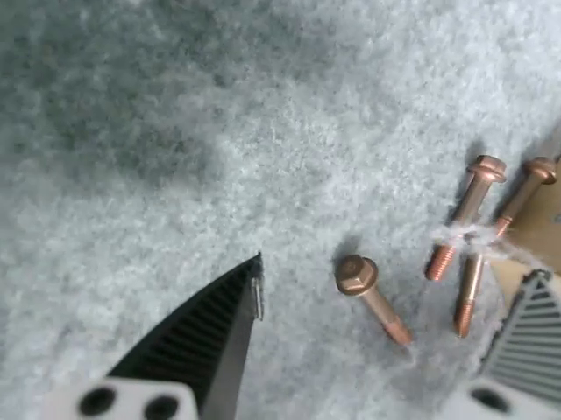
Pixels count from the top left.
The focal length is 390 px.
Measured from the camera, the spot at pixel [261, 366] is 0.166 meters away.
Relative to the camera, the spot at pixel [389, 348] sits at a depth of 0.212 meters.
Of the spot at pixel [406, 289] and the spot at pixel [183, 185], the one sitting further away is the spot at pixel [406, 289].
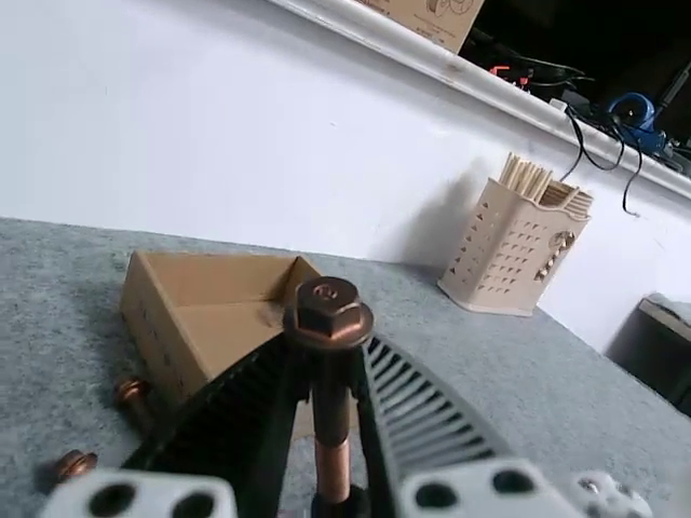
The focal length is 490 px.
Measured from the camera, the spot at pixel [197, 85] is 0.477 meters away.
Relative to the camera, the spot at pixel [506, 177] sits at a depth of 0.651 meters.
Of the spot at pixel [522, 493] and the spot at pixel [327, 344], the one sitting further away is the spot at pixel [327, 344].
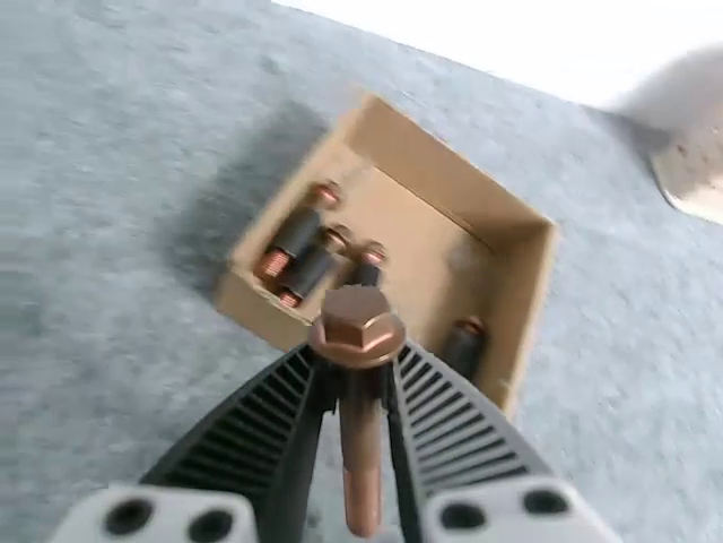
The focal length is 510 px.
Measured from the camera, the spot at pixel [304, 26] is 0.425 meters away.
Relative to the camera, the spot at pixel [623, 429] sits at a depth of 0.355 meters.
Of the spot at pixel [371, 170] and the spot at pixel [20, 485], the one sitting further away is the spot at pixel [371, 170].
